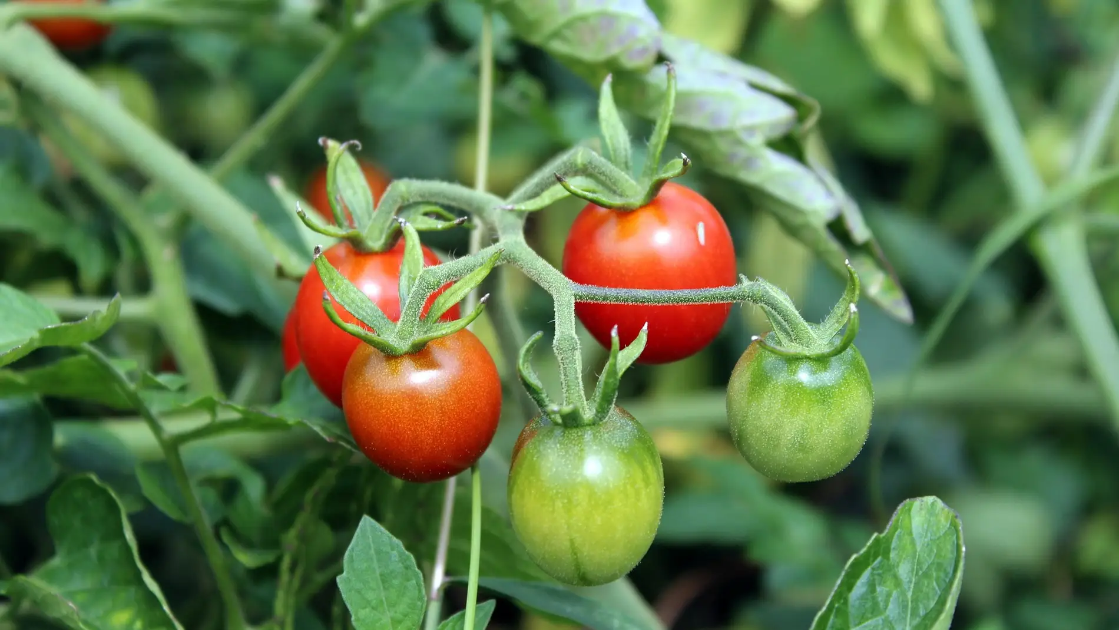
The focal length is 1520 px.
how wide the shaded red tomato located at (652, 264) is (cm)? 3.3cm or so.
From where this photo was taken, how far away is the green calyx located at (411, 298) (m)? The camera is 0.251m from the green calyx located at (411, 298).
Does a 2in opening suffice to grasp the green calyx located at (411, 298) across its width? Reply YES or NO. YES.
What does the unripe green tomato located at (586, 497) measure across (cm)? Probably around 2.6cm.
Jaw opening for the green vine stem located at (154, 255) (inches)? 0.3in, roughly.
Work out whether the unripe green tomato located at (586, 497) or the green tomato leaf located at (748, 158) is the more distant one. The green tomato leaf is further away.
